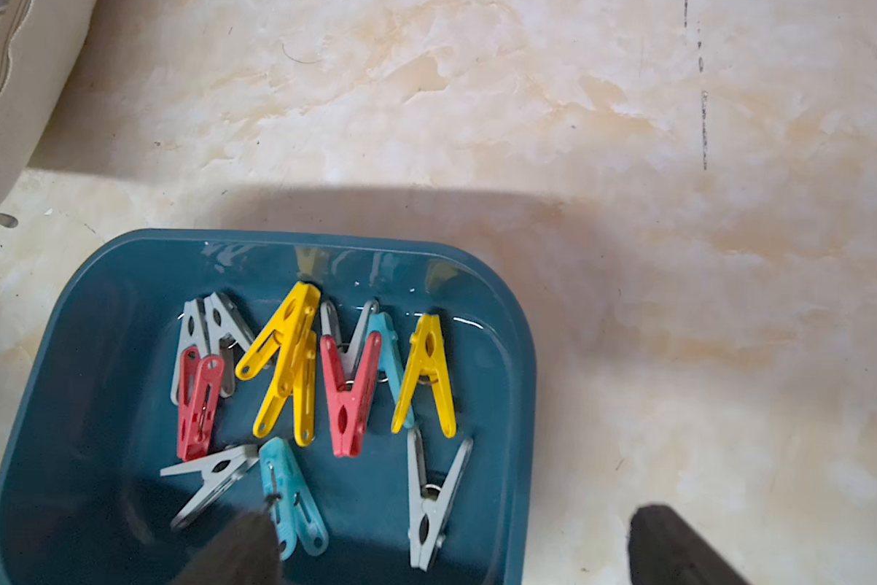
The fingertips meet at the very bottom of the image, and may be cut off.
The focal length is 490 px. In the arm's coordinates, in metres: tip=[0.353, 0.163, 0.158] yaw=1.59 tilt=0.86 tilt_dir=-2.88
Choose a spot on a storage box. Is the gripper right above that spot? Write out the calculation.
Storage box: pixel (100, 520)
Spot straight below the gripper: (507, 517)
Offset right in the image ≈ -0.219 m
Offset up in the image ≈ -0.010 m
Image right, in the arm's axes = (cos(yaw), sin(yaw)) = (cos(1.59), sin(1.59)) = (-0.019, 1.000)
Image up, in the arm's axes = (-sin(yaw), cos(yaw)) = (-1.000, -0.019)
Move = offset right × image right + offset up × image up = -0.219 × (-0.019, 1.000) + (-0.010) × (-1.000, -0.019) = (0.014, -0.219) m
New position = tip + move = (0.353, 0.163) + (0.014, -0.219) = (0.367, -0.056) m
Length of the move = √(0.014² + (-0.219)²) = 0.219 m
Lined up (within 0.02 m)? 0.219 ≥ 0.02, so no
